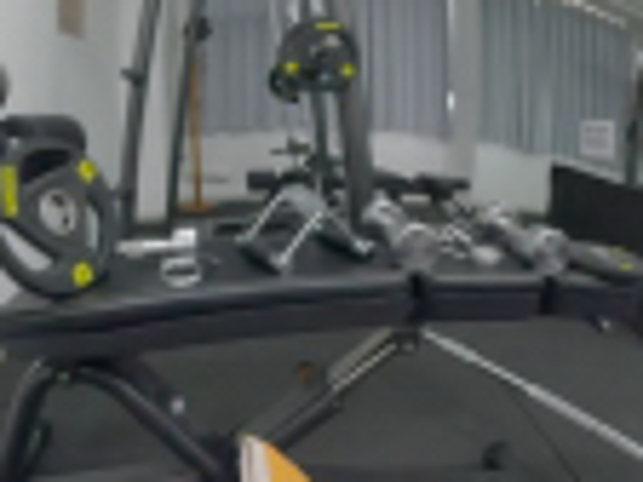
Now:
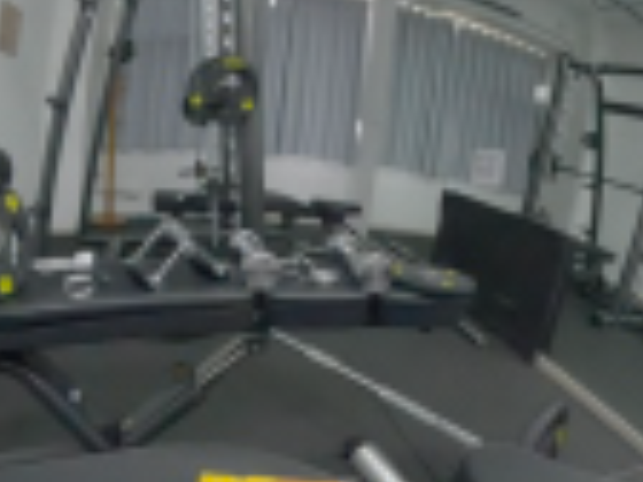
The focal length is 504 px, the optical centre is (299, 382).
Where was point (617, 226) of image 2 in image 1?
out of view
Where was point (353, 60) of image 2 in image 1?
[438, 31]
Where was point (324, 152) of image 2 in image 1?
[418, 127]
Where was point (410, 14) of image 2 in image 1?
out of view
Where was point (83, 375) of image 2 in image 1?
[182, 379]
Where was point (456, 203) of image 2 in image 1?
[565, 177]
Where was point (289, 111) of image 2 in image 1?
[379, 86]
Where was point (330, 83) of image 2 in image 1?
[418, 55]
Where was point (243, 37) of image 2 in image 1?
[333, 0]
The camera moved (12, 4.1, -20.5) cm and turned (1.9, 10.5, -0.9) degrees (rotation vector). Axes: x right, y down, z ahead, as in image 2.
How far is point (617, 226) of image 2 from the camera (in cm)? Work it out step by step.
Match in image 1: out of view, so can't triangulate
Depth by eye ≈ 447.9 cm
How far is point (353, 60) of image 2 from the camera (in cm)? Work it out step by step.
Match in image 1: (438, 31)
Lens distortion: too large to triangulate
Depth by eye ≈ 427.0 cm
